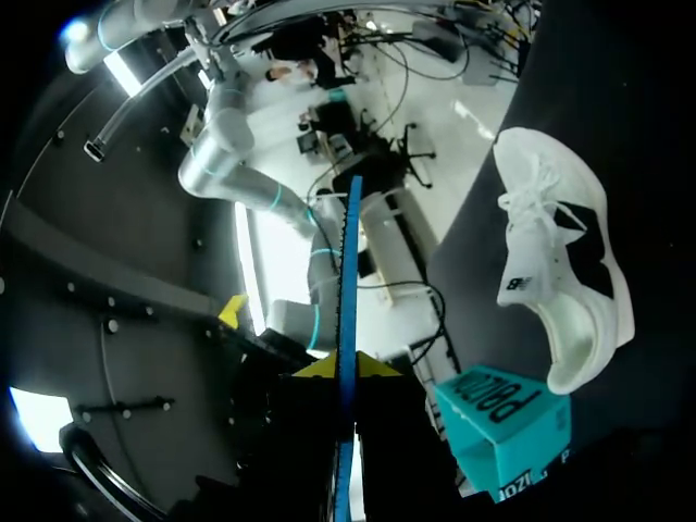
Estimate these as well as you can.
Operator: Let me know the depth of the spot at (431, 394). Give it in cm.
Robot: 265
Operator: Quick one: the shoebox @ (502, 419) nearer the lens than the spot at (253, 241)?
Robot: yes
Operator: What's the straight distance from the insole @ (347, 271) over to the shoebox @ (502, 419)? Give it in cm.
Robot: 38
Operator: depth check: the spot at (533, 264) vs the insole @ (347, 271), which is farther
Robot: spot at (533, 264)
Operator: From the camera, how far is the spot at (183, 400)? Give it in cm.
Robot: 177
